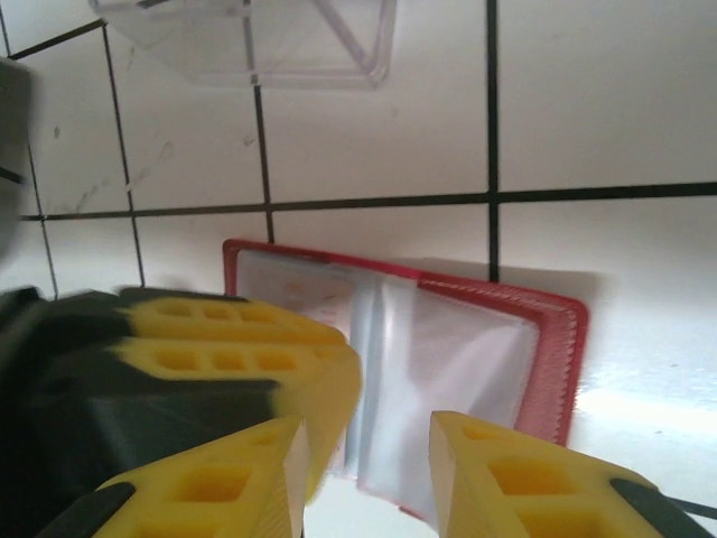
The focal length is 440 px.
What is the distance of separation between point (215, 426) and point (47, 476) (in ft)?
0.109

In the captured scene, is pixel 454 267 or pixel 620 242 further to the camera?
pixel 454 267

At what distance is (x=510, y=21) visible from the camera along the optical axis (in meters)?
0.138

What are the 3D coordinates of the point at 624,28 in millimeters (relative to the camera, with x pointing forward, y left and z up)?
(124, -76, 69)

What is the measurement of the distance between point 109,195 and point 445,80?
0.672ft

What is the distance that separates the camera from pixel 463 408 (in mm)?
169

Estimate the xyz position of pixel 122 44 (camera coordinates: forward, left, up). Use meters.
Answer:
(0.225, 0.121, 0.118)

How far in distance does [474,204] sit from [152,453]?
4.78 inches

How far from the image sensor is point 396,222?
170 mm

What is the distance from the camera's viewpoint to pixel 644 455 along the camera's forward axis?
0.143 m

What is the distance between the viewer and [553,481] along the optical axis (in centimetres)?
6.7

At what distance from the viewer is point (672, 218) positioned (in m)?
0.127

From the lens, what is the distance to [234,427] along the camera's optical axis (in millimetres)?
93

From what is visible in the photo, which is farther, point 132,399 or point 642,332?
point 642,332

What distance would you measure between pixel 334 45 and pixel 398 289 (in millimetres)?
96

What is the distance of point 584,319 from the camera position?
0.469 ft

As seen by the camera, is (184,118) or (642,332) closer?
(642,332)

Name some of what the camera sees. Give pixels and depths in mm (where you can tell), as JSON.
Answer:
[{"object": "clear box", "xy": [258, 39]}, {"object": "card holder", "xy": [549, 348], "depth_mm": 147}]
